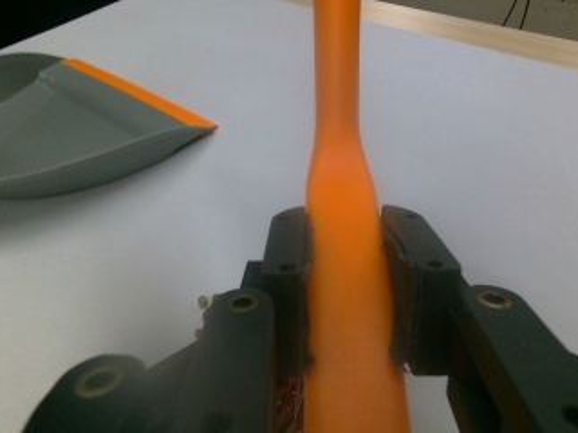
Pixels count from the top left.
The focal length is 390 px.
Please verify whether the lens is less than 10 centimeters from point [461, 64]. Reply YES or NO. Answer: NO
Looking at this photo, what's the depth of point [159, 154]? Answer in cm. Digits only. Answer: 24
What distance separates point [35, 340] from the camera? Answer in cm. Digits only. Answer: 17
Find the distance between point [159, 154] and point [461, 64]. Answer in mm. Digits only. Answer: 235
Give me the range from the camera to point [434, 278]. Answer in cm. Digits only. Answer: 7
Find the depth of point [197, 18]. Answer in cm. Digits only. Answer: 40
